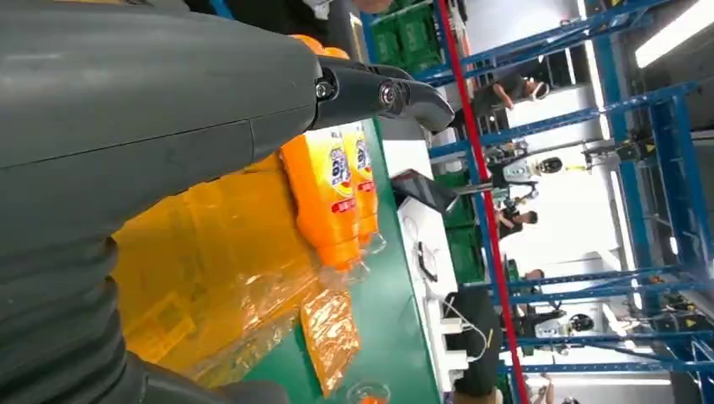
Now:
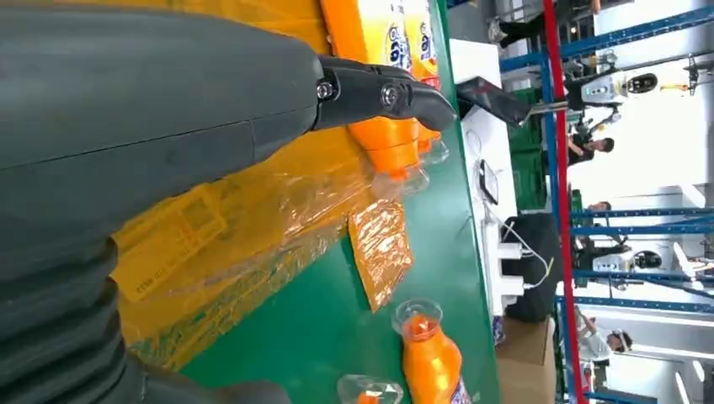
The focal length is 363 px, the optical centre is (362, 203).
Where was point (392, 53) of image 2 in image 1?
[334, 169]
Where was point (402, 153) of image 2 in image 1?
[344, 248]
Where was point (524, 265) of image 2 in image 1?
[466, 339]
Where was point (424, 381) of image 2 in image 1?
out of view
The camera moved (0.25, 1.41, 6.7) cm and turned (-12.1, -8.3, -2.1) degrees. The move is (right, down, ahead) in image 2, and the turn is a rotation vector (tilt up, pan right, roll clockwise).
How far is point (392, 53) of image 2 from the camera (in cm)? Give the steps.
Match in image 1: (334, 169)
Lens distortion: small
With the camera's turn undone = (334, 169) rotated by (12.1, 8.3, 2.1) degrees = (390, 89)
Disparity in y = 89 − 53 = 36 px
Pixels from centre = 89 − 203 = -114 px
Depth = (focal length × move down − pixels from centre × move ahead) ÷ disparity = (363 × 1.41 − (-114) × 6.7) ÷ 36 = (511.83 − (-763.8)) ÷ 36 = 1275.63 ÷ 36 = 35.4 cm
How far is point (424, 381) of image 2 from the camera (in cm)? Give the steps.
Match in image 1: out of view, so can't triangulate
Depth by eye ≈ 45.2 cm
